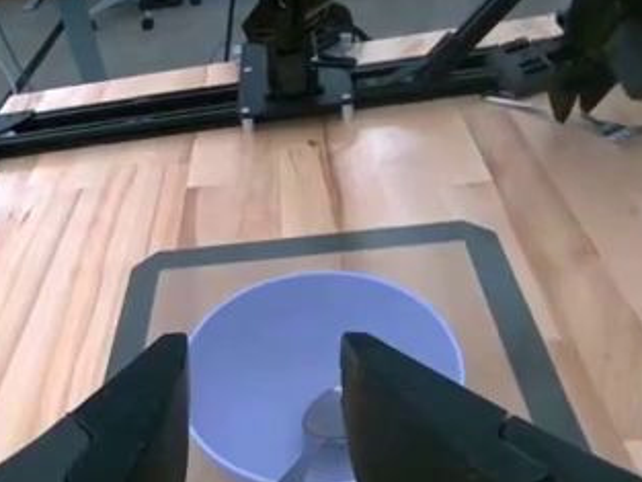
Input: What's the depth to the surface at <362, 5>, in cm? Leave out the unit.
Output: 345
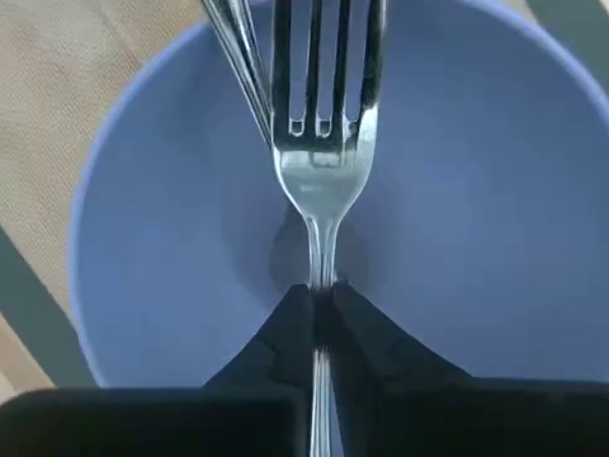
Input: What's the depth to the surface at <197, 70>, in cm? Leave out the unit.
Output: 11
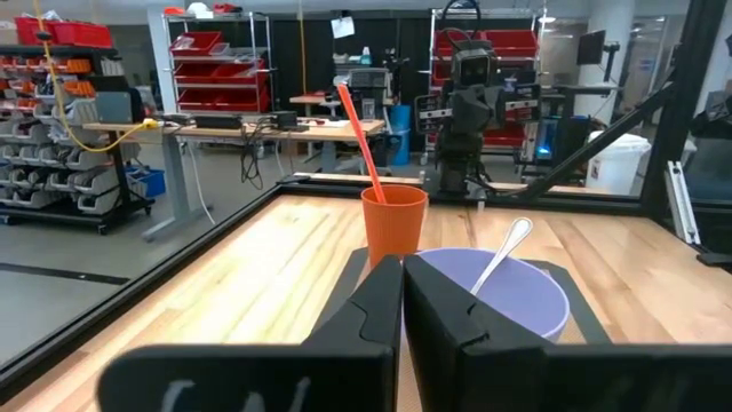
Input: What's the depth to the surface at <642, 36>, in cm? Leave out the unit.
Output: 360
